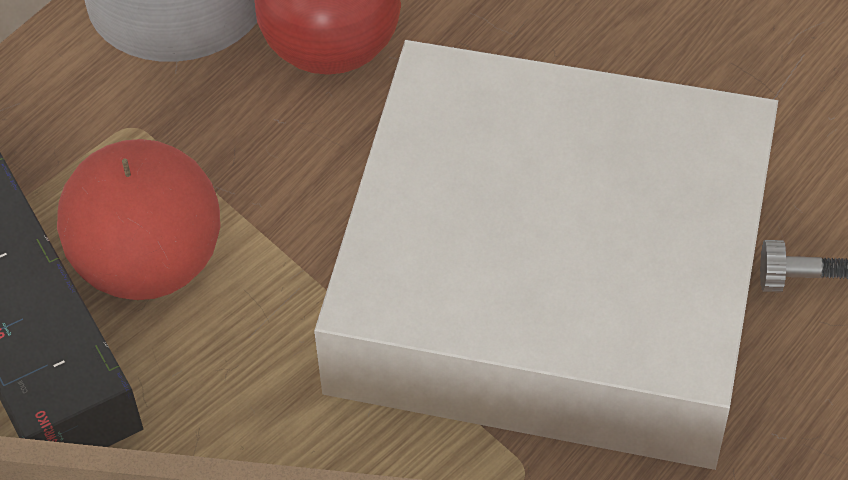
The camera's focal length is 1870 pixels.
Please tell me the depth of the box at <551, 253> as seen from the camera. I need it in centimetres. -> 81.6cm
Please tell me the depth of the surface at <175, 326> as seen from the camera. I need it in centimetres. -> 86.3cm
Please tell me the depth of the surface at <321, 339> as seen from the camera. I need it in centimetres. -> 80.1cm
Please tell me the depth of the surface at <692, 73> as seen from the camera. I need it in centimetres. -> 94.5cm
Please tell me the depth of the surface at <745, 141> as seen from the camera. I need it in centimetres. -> 84.9cm
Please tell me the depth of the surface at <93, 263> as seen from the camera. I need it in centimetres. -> 83.0cm
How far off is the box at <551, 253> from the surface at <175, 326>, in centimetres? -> 18.0cm
